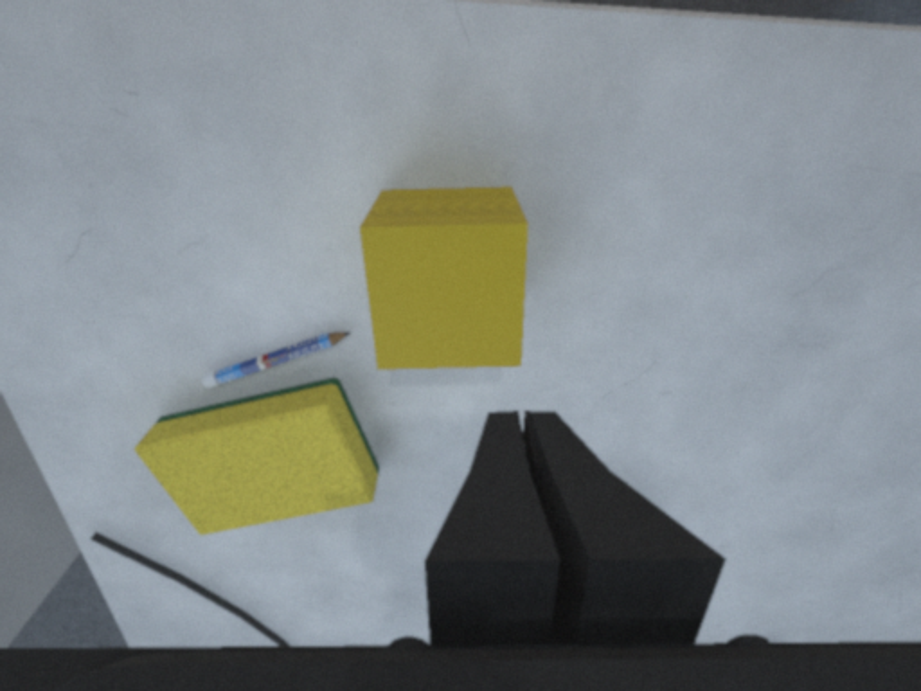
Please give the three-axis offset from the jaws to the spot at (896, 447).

256 mm to the right, 133 mm down, 158 mm forward

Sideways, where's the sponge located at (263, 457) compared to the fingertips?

118 mm to the left

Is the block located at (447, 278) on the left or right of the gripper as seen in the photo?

Left

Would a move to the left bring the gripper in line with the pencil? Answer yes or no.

Yes

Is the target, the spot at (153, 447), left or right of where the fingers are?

Left

